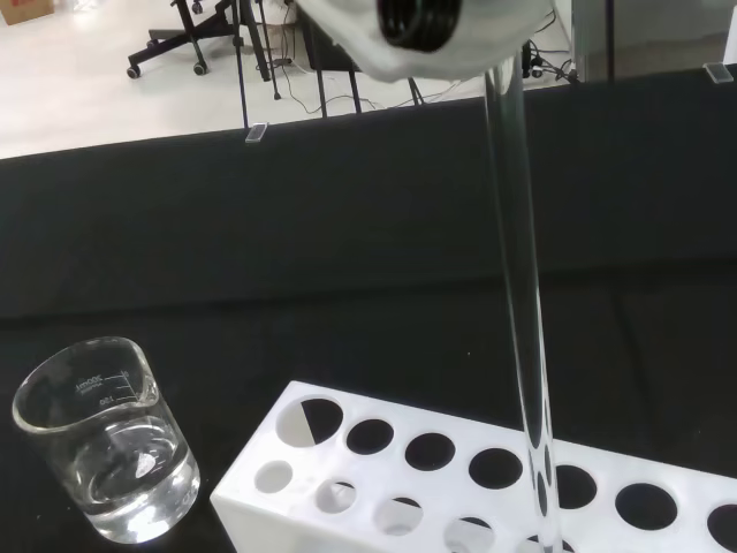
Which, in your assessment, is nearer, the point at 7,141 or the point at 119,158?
the point at 119,158

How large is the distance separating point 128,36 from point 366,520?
4050 millimetres

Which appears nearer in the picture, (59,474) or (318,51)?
(59,474)

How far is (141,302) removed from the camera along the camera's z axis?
1.905 ft

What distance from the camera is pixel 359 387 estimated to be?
457 millimetres

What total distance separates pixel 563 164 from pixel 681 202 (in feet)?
0.38

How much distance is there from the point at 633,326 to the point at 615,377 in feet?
0.16

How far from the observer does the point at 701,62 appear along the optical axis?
2.11m

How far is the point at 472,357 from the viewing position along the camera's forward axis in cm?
46.2

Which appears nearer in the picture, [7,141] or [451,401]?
[451,401]

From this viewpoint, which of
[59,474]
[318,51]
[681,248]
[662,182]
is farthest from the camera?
[318,51]

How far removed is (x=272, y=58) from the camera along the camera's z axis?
3063 millimetres

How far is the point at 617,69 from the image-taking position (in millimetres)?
2159

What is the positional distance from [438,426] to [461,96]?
239.7cm

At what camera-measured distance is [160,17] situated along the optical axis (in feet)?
13.20

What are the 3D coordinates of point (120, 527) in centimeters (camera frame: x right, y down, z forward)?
(-13.6, 13.5, 38.5)

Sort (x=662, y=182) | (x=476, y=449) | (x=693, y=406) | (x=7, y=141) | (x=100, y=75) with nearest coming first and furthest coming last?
1. (x=476, y=449)
2. (x=693, y=406)
3. (x=662, y=182)
4. (x=7, y=141)
5. (x=100, y=75)

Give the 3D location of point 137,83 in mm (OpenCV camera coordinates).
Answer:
(-1064, -884, 3223)

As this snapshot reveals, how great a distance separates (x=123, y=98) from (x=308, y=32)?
0.86m

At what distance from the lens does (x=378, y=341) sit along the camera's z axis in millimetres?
491

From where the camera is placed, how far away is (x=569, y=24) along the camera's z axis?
2728mm

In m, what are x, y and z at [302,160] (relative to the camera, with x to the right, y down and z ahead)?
(-0.073, -0.123, 0.740)

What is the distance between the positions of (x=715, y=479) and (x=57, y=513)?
0.35 metres
